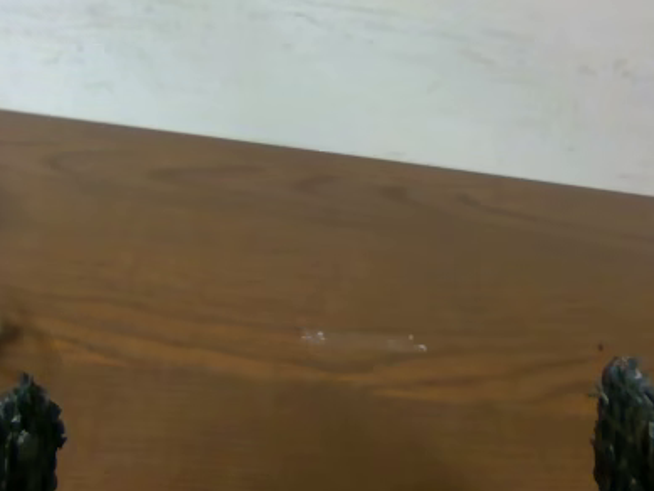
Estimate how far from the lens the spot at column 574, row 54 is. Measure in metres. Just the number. 0.561
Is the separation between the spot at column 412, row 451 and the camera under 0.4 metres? Yes
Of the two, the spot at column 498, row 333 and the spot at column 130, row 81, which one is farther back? spot at column 130, row 81
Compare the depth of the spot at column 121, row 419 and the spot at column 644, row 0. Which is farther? spot at column 644, row 0
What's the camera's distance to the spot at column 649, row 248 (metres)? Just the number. 0.532
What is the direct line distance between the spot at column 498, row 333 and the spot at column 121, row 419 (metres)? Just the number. 0.252
